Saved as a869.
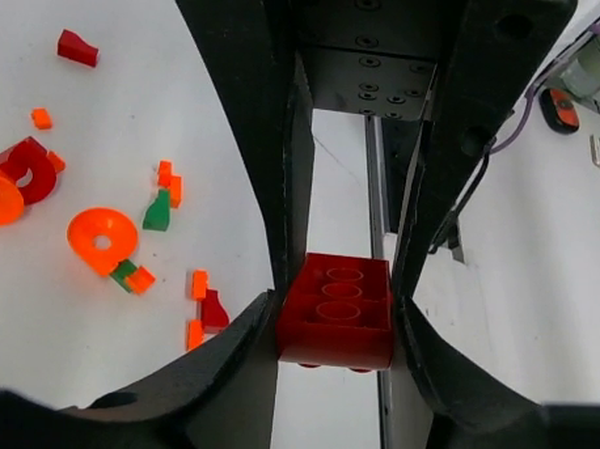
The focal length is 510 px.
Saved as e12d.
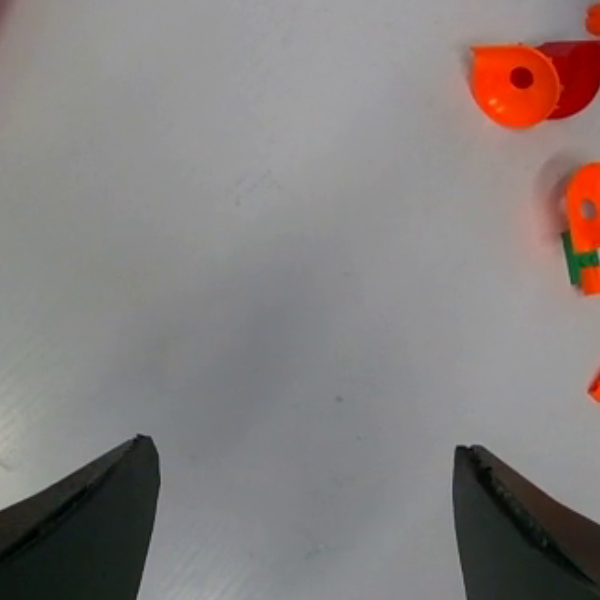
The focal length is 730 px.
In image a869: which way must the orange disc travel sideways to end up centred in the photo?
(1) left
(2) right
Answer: (2) right
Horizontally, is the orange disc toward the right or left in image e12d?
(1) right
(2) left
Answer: (1) right
